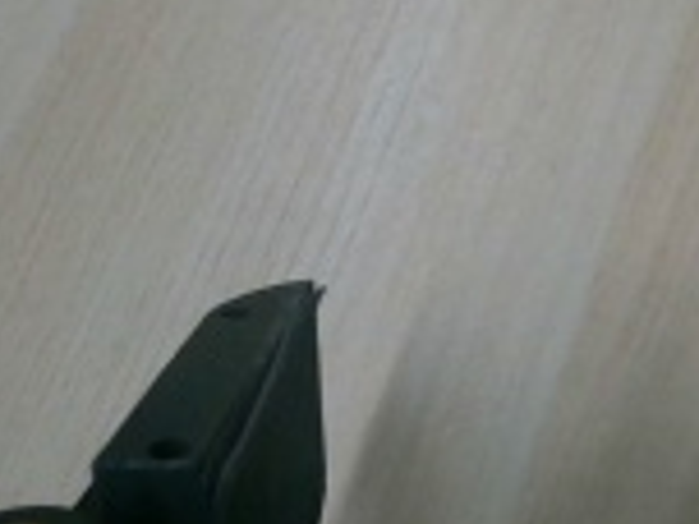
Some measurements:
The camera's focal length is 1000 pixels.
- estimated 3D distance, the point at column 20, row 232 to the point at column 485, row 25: 7.0 cm
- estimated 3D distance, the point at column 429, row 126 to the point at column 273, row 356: 6.2 cm
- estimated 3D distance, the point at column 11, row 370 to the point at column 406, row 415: 5.2 cm
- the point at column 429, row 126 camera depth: 13.8 cm
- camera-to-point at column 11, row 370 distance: 13.7 cm
